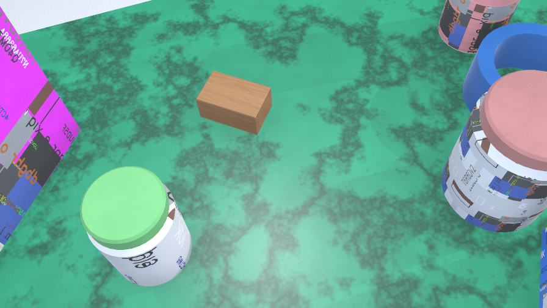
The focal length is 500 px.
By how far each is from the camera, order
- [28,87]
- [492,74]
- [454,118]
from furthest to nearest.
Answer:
[454,118] → [492,74] → [28,87]

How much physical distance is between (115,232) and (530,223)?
0.327 m

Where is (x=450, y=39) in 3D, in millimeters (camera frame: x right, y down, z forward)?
(184, -119, 519)

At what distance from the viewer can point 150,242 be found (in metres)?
0.346

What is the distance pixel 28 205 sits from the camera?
44.7cm

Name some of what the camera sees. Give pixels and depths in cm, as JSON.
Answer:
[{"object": "block", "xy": [234, 102], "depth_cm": 46.6}, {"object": "jar", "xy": [137, 225], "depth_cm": 33.4}]

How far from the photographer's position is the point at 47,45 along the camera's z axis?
1.821 ft

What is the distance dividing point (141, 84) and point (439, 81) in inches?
12.04

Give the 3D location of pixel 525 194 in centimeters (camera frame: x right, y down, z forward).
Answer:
(18.0, 2.9, 35.7)

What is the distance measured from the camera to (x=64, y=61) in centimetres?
54.2

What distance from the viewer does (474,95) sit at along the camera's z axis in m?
0.471

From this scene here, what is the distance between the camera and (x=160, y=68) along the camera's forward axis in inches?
20.89

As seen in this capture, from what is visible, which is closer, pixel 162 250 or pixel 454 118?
pixel 162 250

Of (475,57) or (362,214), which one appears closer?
(362,214)

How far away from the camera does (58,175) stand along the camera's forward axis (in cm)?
46.7

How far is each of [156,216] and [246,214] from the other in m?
0.116

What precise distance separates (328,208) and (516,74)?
18.3 cm

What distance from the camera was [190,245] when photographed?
1.359 ft
